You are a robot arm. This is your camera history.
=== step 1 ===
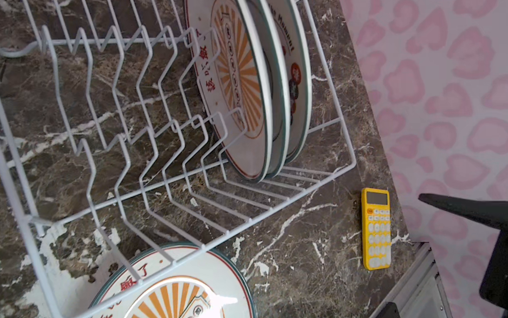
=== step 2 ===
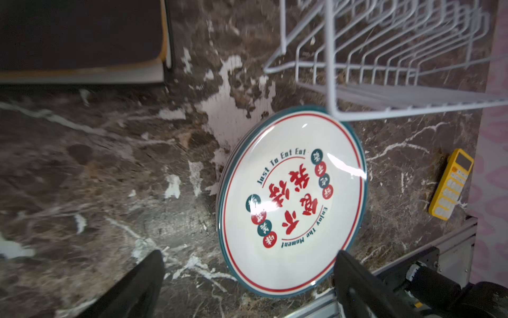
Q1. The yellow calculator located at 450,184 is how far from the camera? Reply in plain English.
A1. I'd estimate 38 cm.

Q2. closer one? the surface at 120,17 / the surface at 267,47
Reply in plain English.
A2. The surface at 120,17 is closer to the camera.

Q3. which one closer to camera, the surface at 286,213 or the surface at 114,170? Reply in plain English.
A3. The surface at 114,170.

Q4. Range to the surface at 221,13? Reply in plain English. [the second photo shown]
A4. Roughly 18 cm from the viewpoint.

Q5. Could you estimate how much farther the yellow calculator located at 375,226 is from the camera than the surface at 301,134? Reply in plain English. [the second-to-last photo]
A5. Around 29 cm, I think.

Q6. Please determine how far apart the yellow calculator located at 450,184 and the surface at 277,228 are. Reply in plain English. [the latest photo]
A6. Roughly 43 cm in a straight line.

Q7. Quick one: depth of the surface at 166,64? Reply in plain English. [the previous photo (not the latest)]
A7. Roughly 35 cm.

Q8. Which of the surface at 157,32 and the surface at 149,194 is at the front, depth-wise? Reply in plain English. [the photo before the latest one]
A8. The surface at 149,194, it seems.

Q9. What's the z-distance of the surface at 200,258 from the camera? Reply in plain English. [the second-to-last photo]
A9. Roughly 30 cm from the viewpoint.

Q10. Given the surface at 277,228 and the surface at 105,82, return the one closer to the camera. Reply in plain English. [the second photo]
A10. The surface at 105,82, it seems.

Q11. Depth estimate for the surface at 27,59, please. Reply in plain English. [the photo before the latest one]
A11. Approximately 25 cm.

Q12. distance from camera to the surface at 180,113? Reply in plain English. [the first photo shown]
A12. Looks like 35 cm.

